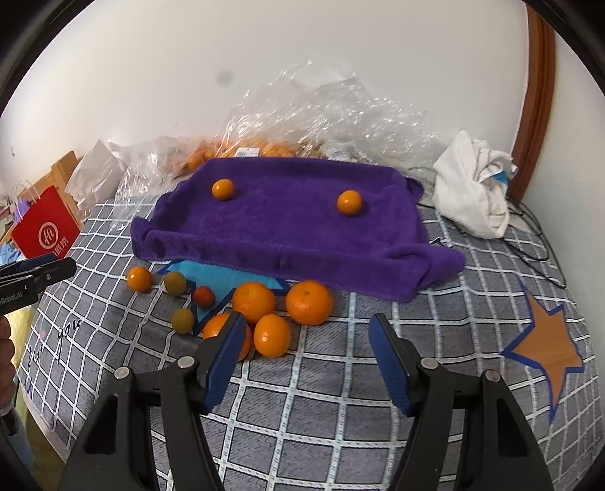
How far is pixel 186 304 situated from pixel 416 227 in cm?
27.0

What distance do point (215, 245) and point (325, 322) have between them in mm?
138

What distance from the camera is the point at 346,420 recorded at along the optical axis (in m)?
0.144

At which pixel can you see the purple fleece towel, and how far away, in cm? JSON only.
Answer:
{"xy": [287, 234], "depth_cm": 28.3}

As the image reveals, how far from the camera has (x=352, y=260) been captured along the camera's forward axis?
213mm

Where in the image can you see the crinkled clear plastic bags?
[325,113]

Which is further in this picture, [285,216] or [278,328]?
[285,216]

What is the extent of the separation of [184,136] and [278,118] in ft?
0.900

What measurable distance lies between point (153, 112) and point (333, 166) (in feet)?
1.713

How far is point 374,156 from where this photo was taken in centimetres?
36.8

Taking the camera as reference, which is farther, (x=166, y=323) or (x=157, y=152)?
(x=157, y=152)

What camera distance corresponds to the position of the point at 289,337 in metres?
0.183

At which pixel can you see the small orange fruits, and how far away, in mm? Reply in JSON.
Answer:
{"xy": [350, 203], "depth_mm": 288}

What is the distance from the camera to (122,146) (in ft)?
1.660

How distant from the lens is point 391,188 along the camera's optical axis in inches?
11.90

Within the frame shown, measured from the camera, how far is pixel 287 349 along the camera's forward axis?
0.601 ft

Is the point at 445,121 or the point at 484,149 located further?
the point at 445,121

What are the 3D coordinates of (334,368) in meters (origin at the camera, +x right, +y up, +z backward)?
(0.022, -0.092, -0.178)

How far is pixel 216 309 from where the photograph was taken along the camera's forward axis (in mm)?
219

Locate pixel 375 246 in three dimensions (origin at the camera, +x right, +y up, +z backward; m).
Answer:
(0.078, 0.013, -0.258)
